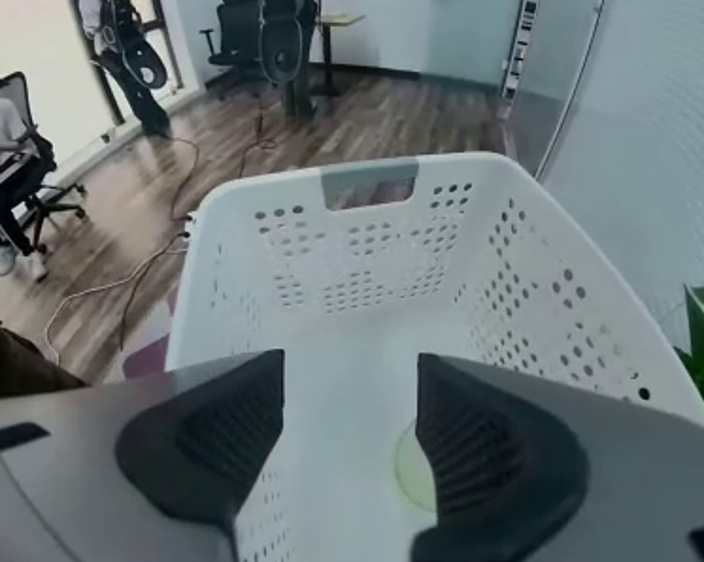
> What's nearer the camera in this picture, the white basket at (378, 255) or the surface at (146, 123)? Format: JSON
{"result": "white basket at (378, 255)"}
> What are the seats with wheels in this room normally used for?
They are office chairs, normally used for sitting at a desk and rolling around while working.
> The surface at (414, 72) vs the surface at (365, 436), which is nearer the lens? Format: JSON
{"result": "surface at (365, 436)"}
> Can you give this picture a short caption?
A robotic gripper reaches over a white plastic basket in an office-like room with a wood-look floor.
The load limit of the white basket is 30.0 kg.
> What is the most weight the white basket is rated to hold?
30.0 kg
> please estimate depth for the surface at (216, 82)
Give it in m. Format: JSON
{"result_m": 2.8}
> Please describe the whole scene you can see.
Two dark-padded gripper jaws are in the foreground above a white perforated basket with a round pale green object inside. Behind it is a wood-look floor with cables running across it, office chairs and people partly in view. A glassy, pale wall runs along the right, with some green leaves at the edge.
